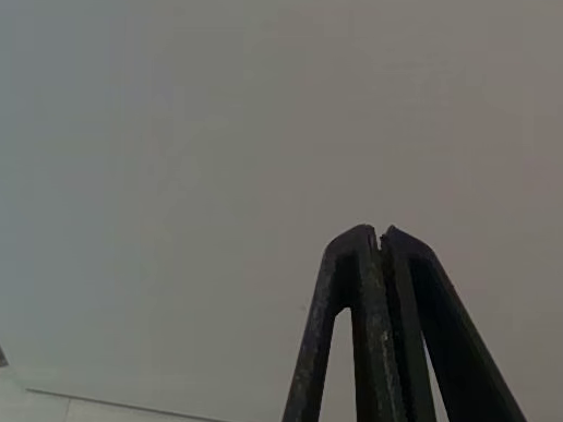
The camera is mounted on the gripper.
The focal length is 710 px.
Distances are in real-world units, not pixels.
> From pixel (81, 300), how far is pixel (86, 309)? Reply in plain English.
About 14 millimetres.
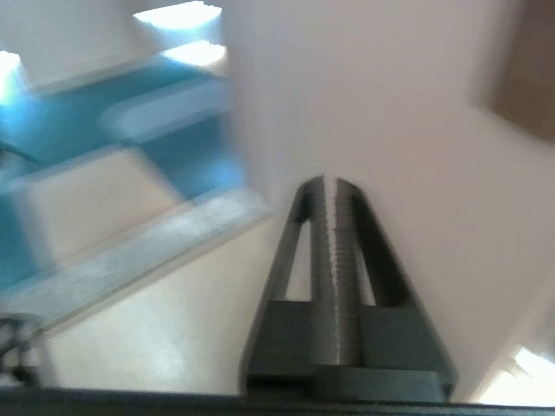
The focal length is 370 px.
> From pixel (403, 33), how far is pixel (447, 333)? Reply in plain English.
About 352 millimetres.
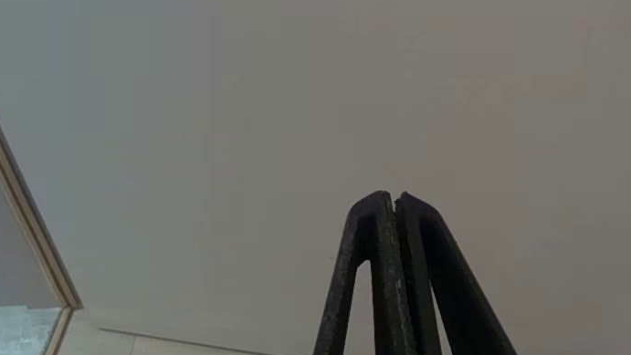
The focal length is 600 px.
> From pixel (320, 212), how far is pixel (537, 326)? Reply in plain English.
About 317 millimetres.
